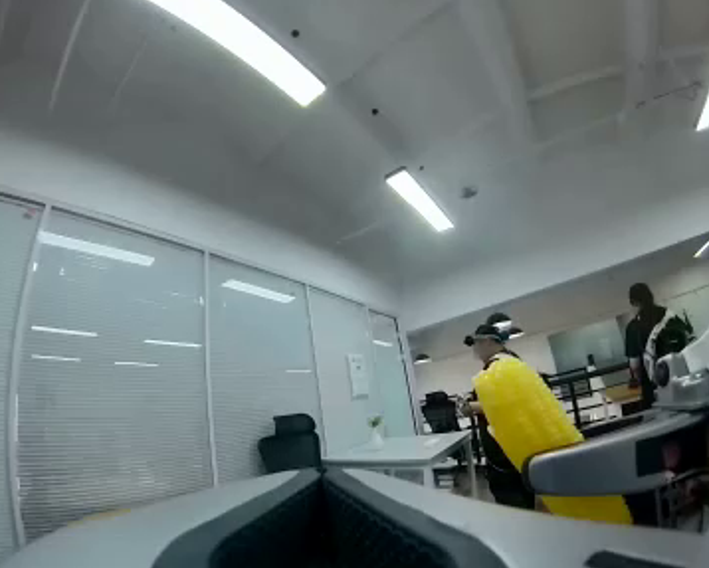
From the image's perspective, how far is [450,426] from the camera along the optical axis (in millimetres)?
3478

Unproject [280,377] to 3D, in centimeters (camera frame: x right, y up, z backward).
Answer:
(-56.5, -71.0, -215.8)

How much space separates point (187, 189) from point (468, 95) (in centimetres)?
267.4

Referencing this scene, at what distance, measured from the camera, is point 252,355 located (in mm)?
2026

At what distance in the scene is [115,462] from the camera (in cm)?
104.3

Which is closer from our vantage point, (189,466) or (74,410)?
(74,410)

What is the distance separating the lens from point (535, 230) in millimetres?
3780

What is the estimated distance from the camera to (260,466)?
170.3 cm

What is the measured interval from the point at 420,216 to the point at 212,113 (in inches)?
111.71

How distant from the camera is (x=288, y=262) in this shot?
2.766 metres

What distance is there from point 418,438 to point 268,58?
118.30 inches

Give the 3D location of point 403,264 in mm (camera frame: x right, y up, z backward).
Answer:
(760, 317, -4721)

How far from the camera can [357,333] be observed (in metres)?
3.294

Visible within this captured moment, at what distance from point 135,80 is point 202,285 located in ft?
5.933

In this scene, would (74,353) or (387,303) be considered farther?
(387,303)

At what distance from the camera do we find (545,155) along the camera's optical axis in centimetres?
335.6

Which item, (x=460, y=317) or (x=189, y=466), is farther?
(x=460, y=317)

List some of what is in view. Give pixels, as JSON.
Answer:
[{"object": "corn cob", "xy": [541, 420]}]
